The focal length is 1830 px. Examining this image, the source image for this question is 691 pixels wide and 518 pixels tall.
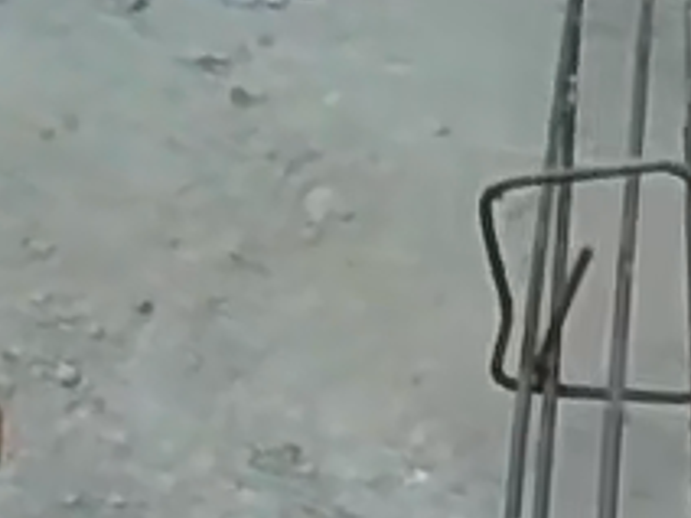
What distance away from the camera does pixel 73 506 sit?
2.260ft

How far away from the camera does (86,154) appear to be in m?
0.883

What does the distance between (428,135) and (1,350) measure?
0.714ft

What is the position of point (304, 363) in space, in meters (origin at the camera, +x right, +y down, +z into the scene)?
(-0.016, 0.042, 0.738)

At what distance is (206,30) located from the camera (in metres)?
0.951

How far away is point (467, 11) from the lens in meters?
0.926

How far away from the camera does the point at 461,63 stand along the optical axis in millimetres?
890

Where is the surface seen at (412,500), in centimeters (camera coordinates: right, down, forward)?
(2.4, 8.8, 66.4)

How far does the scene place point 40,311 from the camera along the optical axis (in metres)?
0.783

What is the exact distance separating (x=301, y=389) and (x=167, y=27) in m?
0.305

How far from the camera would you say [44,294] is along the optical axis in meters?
0.792

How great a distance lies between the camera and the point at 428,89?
87.5 cm

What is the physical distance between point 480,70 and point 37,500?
31.6 centimetres

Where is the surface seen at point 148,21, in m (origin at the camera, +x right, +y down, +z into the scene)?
(-0.103, -0.125, 0.970)

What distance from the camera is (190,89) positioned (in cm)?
90.8
